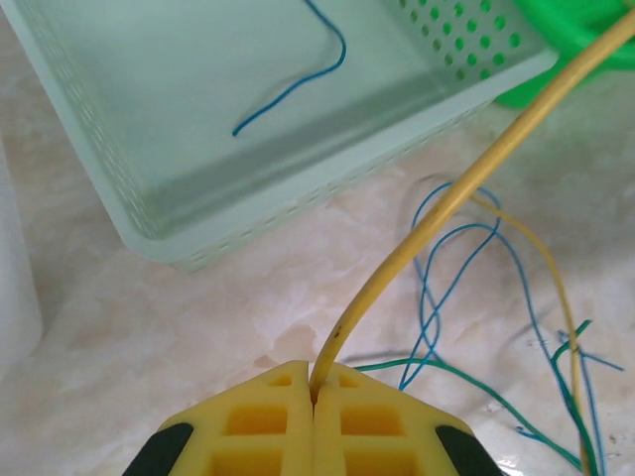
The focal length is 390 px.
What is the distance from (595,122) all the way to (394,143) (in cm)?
23.7

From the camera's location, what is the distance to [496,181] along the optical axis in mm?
285

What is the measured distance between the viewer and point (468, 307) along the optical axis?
0.253 m

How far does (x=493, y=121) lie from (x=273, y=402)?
299 millimetres

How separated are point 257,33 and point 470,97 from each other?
17.5 cm

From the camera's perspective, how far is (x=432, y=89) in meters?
0.297

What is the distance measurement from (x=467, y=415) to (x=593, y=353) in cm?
10.0

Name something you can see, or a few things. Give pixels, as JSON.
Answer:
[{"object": "blue cable", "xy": [300, 81]}, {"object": "yellow cable", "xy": [446, 203]}, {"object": "pale green basket", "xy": [299, 212]}]

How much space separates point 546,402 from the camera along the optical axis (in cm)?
24.2

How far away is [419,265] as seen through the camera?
0.846ft

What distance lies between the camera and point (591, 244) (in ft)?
0.918

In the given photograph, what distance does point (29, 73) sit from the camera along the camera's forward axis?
0.860 feet

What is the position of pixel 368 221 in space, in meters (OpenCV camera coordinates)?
(0.039, -0.013, 0.262)

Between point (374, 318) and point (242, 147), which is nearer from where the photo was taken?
point (374, 318)

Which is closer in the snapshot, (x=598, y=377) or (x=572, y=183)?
(x=598, y=377)

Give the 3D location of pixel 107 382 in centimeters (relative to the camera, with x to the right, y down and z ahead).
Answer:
(-11.2, 7.8, 21.4)

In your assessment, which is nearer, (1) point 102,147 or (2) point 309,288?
(1) point 102,147

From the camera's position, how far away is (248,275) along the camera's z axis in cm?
24.1
